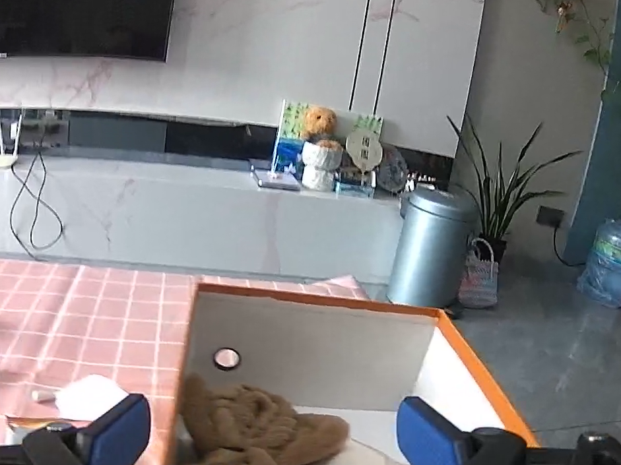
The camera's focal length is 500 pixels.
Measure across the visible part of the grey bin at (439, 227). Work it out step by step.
Physical span ≈ 23.2 cm
Edges: (398, 243), (466, 254)
Span in the image = √((466 − 398)² + (254 − 243)²) = 69 px
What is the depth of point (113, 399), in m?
0.388
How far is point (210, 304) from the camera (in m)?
0.394
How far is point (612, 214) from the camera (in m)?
2.088
